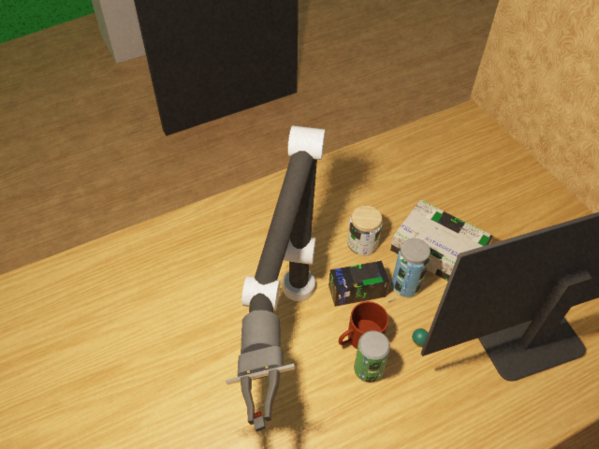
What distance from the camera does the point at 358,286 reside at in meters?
1.391

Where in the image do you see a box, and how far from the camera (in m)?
[440,237], 1.492 m

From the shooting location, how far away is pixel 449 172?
5.640 feet

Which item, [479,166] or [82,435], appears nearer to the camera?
[82,435]

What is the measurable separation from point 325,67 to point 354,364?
2.080 meters

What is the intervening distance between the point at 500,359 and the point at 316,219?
57.4 cm

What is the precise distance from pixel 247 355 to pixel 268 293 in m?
0.139

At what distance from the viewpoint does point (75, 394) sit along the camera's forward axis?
1297 millimetres

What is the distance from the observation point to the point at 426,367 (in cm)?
134.7

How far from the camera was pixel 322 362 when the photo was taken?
1350 mm

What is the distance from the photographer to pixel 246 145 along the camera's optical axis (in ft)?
8.959

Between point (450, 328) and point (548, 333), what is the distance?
0.294 m

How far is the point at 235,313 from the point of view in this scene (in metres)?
1.425

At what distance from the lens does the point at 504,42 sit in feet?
5.582

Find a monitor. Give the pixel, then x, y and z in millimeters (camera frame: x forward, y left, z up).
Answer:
(521, 295), at (1180, -436, -139)

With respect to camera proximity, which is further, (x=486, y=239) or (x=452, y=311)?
(x=486, y=239)

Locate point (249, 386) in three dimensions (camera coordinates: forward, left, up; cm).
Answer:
(103.0, 8.6, -27.8)

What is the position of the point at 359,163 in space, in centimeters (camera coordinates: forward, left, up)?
(173.7, -17.4, 17.7)

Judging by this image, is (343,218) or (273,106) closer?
(343,218)
